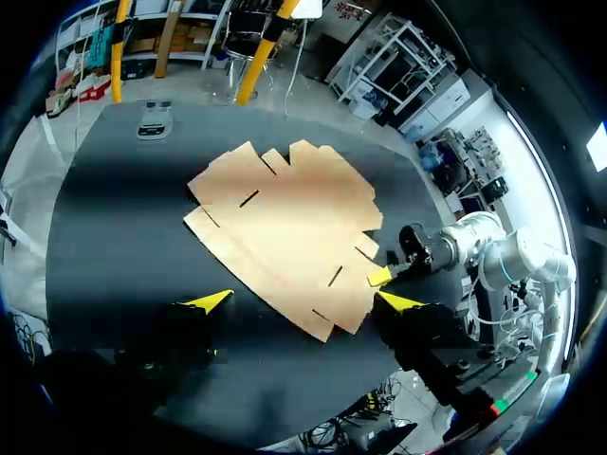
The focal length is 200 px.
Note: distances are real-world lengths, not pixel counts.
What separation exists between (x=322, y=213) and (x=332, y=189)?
0.078 metres

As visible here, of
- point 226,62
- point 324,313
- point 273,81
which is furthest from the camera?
point 273,81

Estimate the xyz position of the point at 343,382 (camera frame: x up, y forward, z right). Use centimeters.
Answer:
(-27.1, 25.4, 6.5)

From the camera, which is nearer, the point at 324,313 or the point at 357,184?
the point at 324,313

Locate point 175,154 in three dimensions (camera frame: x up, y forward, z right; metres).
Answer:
(0.119, 0.286, -0.229)

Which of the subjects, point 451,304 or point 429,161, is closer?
point 451,304

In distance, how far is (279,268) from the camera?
296 millimetres

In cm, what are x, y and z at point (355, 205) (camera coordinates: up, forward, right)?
(4.0, 44.9, 11.4)

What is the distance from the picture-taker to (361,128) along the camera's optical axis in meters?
2.558

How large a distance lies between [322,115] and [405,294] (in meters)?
2.295

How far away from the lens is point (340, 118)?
2.377 meters

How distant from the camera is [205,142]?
1.078 ft

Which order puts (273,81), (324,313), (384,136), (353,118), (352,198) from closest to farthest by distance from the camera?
(324,313) < (352,198) < (273,81) < (353,118) < (384,136)

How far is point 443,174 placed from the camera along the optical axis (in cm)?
328.5

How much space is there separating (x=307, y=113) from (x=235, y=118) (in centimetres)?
191.9

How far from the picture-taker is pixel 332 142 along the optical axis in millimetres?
531

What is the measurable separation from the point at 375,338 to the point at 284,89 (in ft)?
8.479

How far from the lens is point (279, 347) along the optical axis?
0.242 metres

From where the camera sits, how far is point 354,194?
0.466 m

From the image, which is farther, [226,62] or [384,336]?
[226,62]

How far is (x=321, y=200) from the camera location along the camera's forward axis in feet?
1.319

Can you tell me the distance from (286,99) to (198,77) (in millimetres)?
1054

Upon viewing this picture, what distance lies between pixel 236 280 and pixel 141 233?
6.15 inches
